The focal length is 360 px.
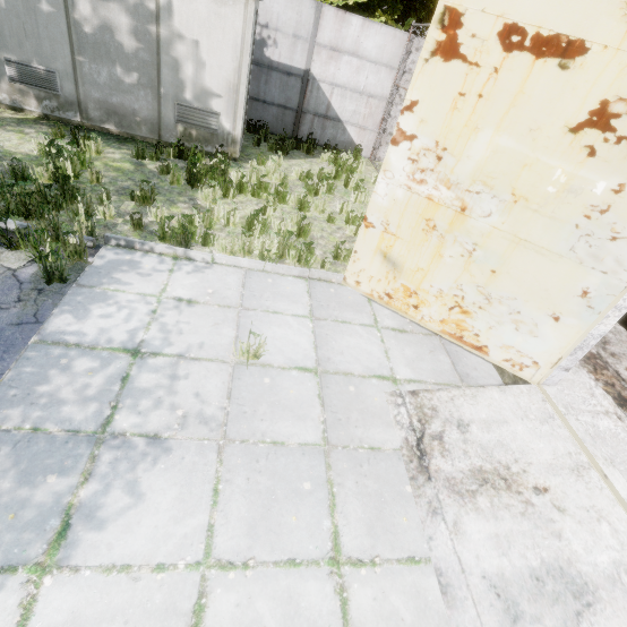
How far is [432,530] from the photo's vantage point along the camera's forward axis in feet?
10.3

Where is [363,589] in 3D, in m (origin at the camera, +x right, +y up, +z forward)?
(0.38, -2.07, 2.69)

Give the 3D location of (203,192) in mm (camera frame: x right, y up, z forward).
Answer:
(-2090, 2289, 6976)

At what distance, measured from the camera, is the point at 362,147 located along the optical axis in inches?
512

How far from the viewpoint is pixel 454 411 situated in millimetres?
4123

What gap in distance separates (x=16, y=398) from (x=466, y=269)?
469cm

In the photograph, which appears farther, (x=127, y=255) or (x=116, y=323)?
(x=127, y=255)

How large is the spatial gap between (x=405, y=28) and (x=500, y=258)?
15.0 m

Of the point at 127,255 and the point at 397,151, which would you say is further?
the point at 127,255

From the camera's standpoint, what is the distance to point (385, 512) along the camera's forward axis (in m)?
3.18

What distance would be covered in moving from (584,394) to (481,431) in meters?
1.77

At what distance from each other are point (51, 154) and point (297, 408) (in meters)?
6.31

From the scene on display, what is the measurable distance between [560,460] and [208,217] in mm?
5973

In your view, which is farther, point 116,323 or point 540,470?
point 116,323

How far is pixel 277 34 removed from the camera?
35.6 ft

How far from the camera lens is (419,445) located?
378 cm

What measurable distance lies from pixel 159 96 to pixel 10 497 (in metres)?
8.64

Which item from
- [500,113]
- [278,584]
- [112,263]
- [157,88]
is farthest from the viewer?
[157,88]

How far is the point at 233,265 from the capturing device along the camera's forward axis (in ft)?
18.5

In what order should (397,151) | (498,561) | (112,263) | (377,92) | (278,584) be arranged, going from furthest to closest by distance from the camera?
(377,92) → (112,263) → (397,151) → (498,561) → (278,584)

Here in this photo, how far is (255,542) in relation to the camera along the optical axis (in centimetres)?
277

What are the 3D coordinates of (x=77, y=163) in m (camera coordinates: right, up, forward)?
(-4.12, 2.62, 6.48)

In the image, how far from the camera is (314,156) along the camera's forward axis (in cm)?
1166
